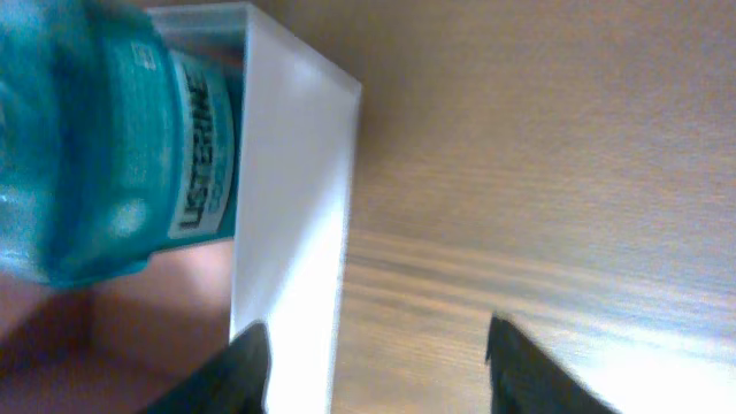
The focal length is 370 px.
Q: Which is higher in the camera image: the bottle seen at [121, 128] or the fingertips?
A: the bottle seen at [121, 128]
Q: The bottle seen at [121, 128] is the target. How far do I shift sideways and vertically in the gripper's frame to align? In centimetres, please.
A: 6.0 cm left, 5.1 cm up
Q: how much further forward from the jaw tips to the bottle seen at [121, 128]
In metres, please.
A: 0.019 m
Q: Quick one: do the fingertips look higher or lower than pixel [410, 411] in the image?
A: higher
